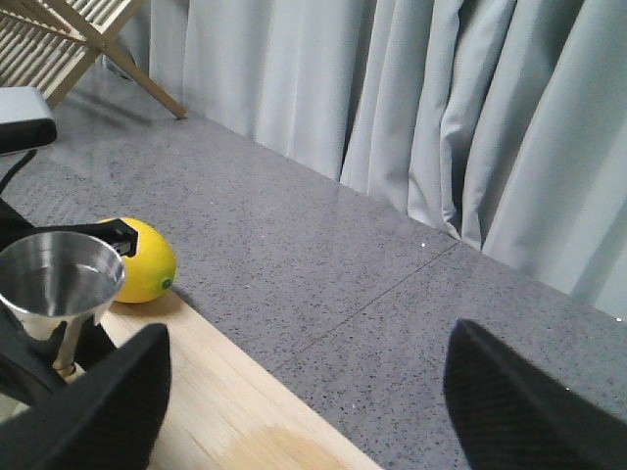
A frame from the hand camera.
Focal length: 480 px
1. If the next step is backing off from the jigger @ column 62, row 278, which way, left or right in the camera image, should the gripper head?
right
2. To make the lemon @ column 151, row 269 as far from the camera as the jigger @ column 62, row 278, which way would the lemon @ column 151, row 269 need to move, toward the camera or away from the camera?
toward the camera
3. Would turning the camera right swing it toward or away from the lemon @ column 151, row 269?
away from
